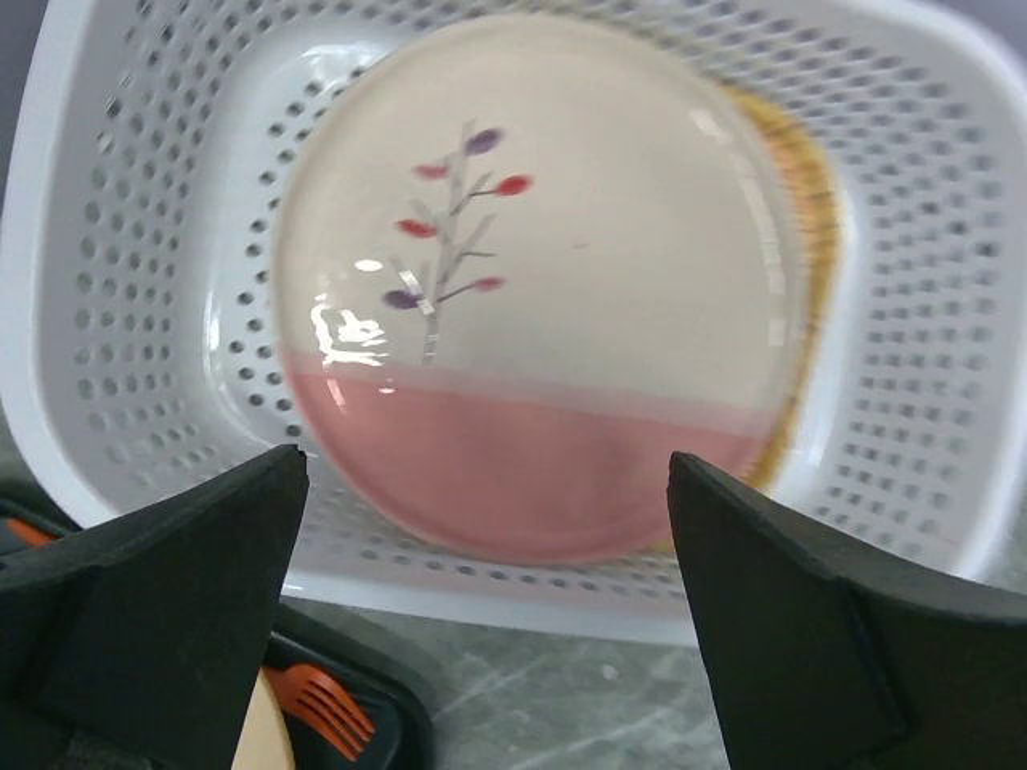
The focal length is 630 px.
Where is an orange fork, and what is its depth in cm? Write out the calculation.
Location: (313, 708)
Opposite edges: (273, 668), (369, 739)
Apparent size = √((369 - 273)² + (739 - 668)²) = 119 px
Real size ≈ 5.3 cm
Distance from the camera = focal length × real size / apparent size = 630 × 5.3 / 119 = 28.1 cm
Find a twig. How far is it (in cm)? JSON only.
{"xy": [437, 286], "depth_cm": 23.3}
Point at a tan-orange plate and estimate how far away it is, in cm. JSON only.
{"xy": [811, 239], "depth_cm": 27.0}
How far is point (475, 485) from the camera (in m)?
0.233
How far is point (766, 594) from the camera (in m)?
0.092
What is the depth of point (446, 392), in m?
0.233
